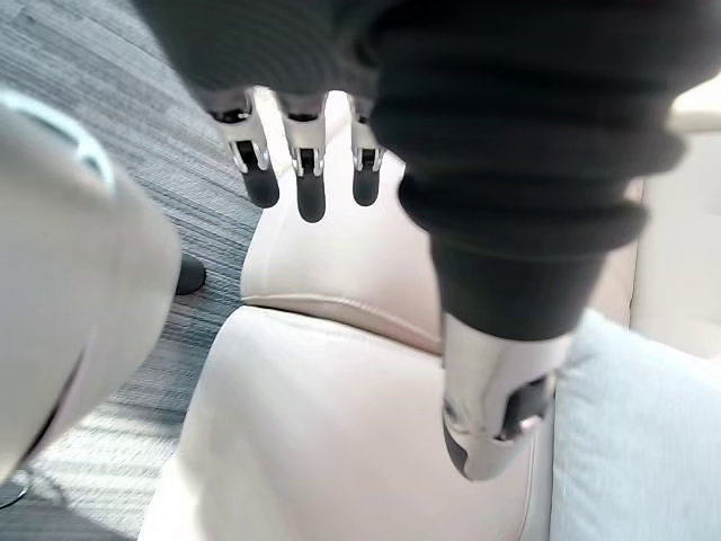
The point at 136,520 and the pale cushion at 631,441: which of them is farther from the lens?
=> The point at 136,520, it's more distant.
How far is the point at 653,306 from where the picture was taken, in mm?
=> It's 558 mm away.
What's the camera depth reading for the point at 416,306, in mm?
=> The depth is 279 mm.
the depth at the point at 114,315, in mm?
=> Roughly 178 mm from the viewpoint.
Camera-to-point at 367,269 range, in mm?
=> 272 mm or so.
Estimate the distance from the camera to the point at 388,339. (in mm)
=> I'd estimate 276 mm.
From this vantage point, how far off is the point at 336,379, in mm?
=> 254 mm from the camera.
